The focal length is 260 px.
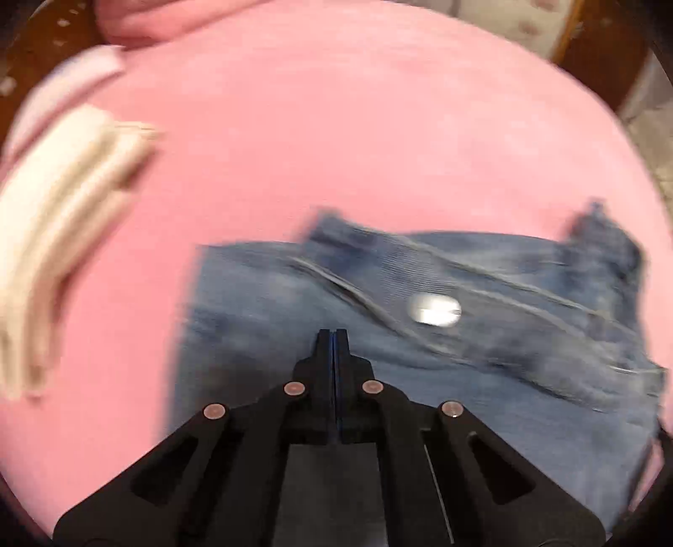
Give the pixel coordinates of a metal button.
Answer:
(435, 310)

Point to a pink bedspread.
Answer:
(336,126)

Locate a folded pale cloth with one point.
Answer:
(63, 235)

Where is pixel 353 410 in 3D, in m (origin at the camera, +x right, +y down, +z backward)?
(0.006, 0.041, -0.069)

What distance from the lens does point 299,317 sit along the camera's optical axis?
12.6 cm

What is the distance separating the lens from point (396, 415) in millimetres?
61

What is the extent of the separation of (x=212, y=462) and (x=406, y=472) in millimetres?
45

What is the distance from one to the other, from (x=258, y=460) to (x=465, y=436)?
0.172 ft

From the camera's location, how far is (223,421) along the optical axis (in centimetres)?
5.8

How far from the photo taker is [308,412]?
0.220ft

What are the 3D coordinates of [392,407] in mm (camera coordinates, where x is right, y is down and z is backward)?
(16, 39, -65)

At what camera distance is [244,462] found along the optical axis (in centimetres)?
4.4

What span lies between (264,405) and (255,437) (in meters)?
0.013

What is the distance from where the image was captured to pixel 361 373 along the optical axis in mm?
86

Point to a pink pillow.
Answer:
(139, 21)

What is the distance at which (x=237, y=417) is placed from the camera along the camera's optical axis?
0.206ft

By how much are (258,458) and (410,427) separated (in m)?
0.039

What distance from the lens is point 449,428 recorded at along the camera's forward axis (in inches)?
2.18
